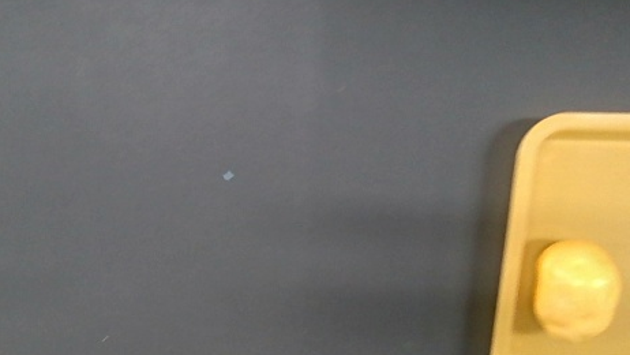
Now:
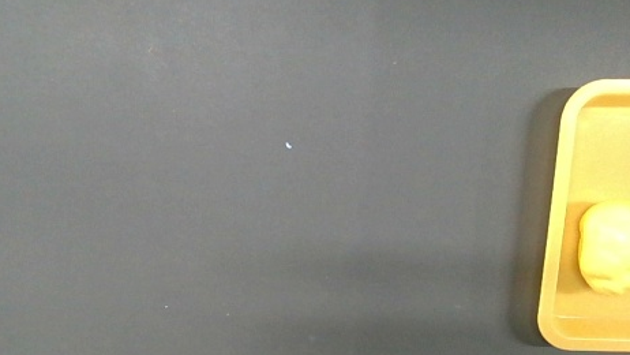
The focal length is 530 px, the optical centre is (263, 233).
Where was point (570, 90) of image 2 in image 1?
[531, 121]
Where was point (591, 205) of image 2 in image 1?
[549, 243]
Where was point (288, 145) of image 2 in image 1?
[228, 175]
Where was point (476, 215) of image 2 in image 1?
[428, 251]
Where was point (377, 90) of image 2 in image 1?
[321, 118]
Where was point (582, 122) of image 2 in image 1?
[543, 155]
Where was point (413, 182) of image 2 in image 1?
[361, 215]
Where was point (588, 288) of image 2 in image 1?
[543, 331]
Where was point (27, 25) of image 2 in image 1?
out of view
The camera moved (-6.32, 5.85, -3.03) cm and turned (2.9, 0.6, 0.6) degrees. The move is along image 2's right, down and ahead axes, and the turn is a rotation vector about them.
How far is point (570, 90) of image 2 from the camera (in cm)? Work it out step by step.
Same point in image 1: (531, 121)
Lens distortion: small
Without the rotation = (531, 121) rotated by (-2.9, -0.6, -0.6) degrees = (521, 147)
Shift in y = 147 - 90 = 57 px
Pixels from centre = 147 - 233 = -86 px
Depth = (focal length * move down - pixels from centre * move ahead) / shift = (530 * 5.85 - (-86) * (-3.03)) / 57 = (3100.5 - 260.58) / 57 = 2839.92 / 57 = 49.8 cm
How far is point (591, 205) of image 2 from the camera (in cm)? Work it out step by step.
Same point in image 1: (549, 243)
Lens distortion: small
Without the rotation = (549, 243) rotated by (-2.9, -0.6, -0.6) degrees = (543, 267)
Shift in y = 267 - 205 = 62 px
Pixels from centre = 267 - 233 = 34 px
Depth = (focal length * move down - pixels from centre * move ahead) / shift = (530 * 5.85 - 34 * (-3.03)) / 62 = (3100.5 - (-103.02)) / 62 = 3203.52 / 62 = 51.7 cm
